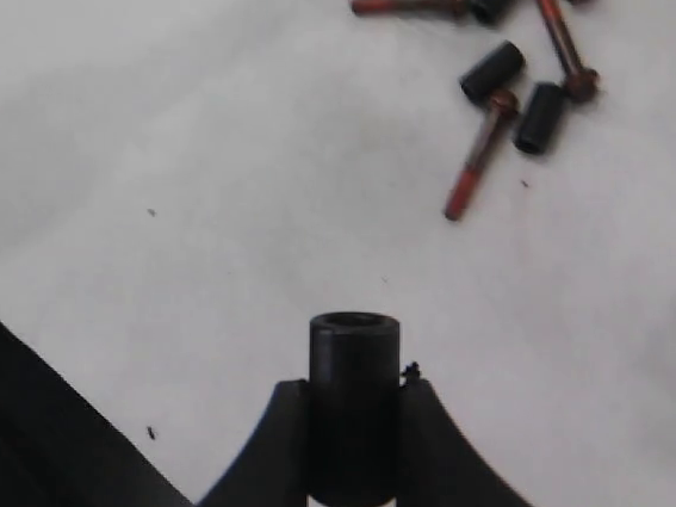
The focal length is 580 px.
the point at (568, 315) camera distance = 29.8 cm
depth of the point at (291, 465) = 8.6 cm
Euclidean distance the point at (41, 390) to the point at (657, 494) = 37.1 cm
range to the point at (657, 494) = 26.9 cm
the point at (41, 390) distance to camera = 40.3 cm
